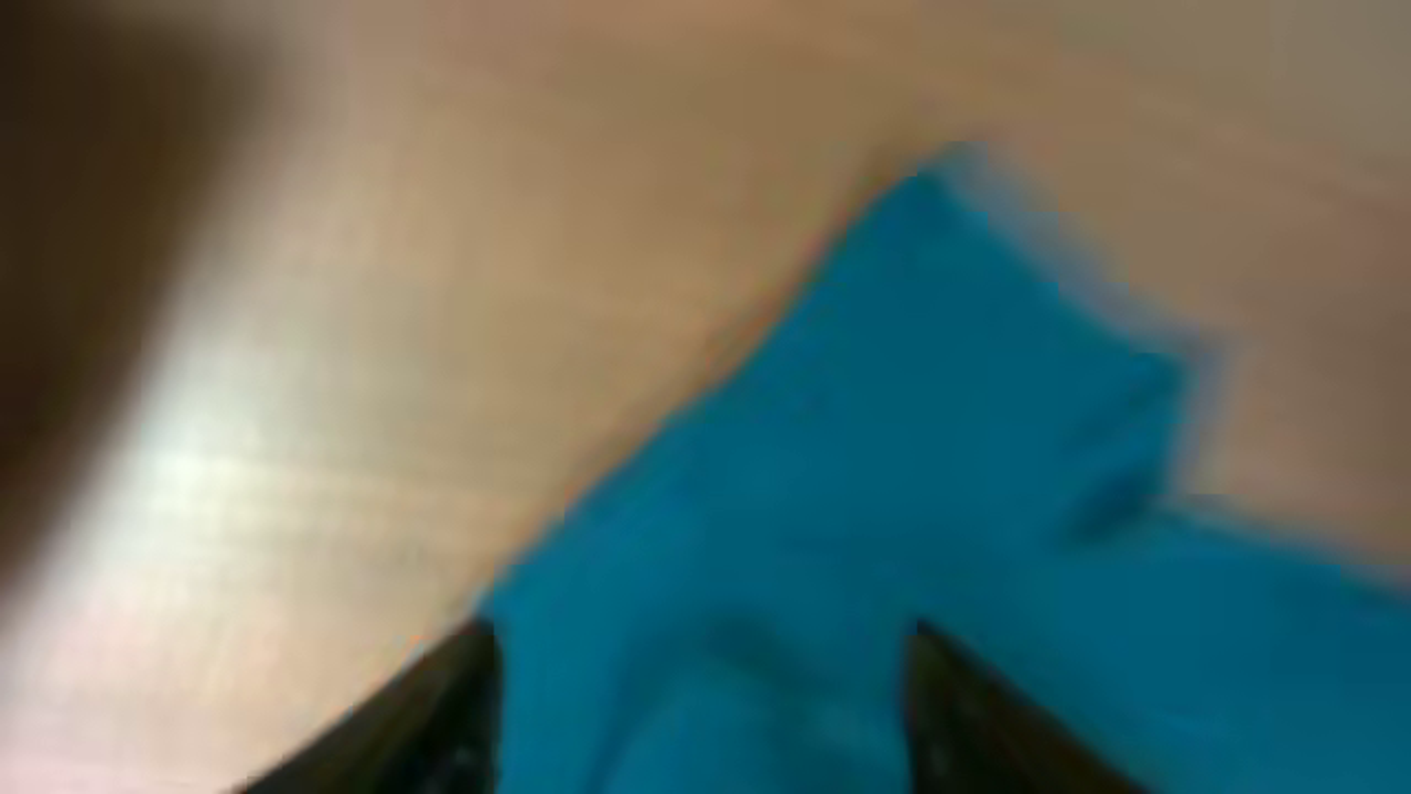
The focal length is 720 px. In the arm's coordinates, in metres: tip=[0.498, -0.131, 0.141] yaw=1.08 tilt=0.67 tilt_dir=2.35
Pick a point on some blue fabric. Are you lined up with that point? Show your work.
Blue fabric: pixel (913, 473)
Spot straight below the gripper: (598, 575)
Gap right in the image ~ 0.116 m
Gap up in the image ~ 0.037 m
Image right, in the arm's axes = (cos(yaw), sin(yaw)) = (cos(1.08), sin(1.08)) = (0.471, 0.882)
Image up, in the arm's axes = (-sin(yaw), cos(yaw)) = (-0.882, 0.471)
Move = gap right * image right + gap up * image up = 0.116 * (0.471, 0.882) + 0.037 * (-0.882, 0.471) = (0.022, 0.120) m
Target = tip + move = (0.498, -0.131) + (0.022, 0.120) = (0.520, -0.011) m
Length of the move = sqrt(0.022**2 + 0.120**2) = 0.122 m
Lined up (within 0.02 m)? 0.122 >= 0.02, so no
